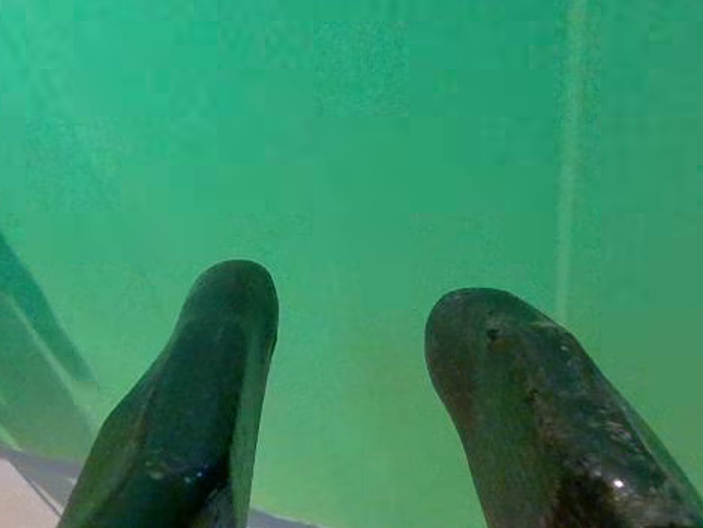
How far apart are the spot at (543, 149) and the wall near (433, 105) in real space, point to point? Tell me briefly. Somewhere around 25 mm.
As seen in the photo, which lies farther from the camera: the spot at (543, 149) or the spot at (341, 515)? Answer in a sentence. That's the spot at (341, 515).
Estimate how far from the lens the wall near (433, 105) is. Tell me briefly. Depth: 134 mm.
